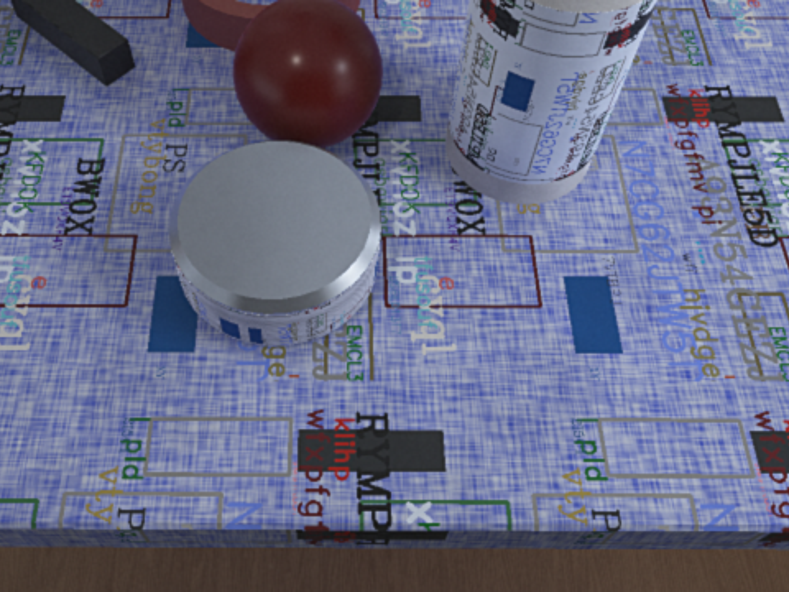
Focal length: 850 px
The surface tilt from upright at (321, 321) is 0°.
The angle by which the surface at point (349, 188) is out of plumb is 90°.
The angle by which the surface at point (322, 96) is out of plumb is 27°.
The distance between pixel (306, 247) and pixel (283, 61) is 8 cm.
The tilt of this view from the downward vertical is 31°.
